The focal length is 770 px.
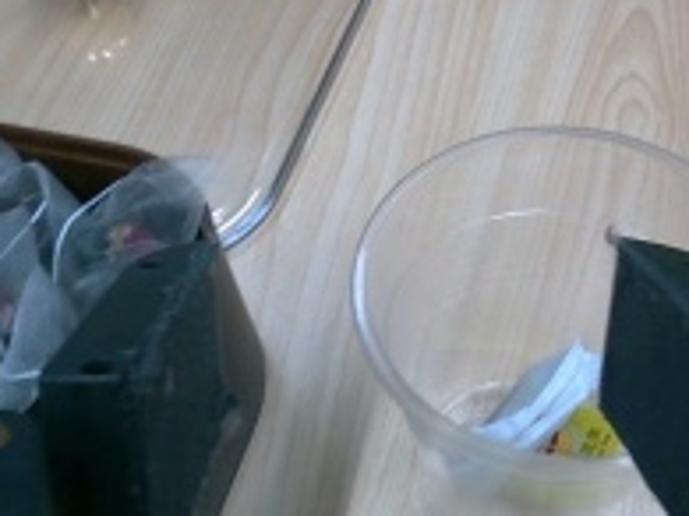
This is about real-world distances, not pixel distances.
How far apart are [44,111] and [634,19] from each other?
235 millimetres

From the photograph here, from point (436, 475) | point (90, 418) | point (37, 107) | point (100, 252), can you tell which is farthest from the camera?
point (37, 107)

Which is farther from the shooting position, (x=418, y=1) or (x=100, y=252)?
(x=418, y=1)

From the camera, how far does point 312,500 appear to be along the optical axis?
0.683 ft

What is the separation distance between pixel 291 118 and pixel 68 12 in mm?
126

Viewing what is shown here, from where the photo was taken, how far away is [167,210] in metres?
0.19

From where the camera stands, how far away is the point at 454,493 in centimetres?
19.8

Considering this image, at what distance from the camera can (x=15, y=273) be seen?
17.8 cm

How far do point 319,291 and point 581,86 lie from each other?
5.02 inches

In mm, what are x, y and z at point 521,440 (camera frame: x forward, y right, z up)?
(150, 35, -36)

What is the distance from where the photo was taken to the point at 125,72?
1.050 feet

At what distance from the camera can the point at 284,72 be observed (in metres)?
0.31

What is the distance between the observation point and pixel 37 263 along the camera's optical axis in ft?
0.58

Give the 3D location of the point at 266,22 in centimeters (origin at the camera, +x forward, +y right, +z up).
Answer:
(32.8, -3.2, 9.7)

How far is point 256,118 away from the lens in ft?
0.97

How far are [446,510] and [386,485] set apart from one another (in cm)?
1.8

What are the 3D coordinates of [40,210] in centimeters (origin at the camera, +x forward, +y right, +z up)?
(19.0, -7.4, 1.1)

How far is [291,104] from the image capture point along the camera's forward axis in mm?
298

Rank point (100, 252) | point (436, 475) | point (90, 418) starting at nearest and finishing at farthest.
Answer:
1. point (90, 418)
2. point (100, 252)
3. point (436, 475)

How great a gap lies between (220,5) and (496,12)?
0.382ft

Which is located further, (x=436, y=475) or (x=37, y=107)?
(x=37, y=107)

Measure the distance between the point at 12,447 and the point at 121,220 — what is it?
123 mm
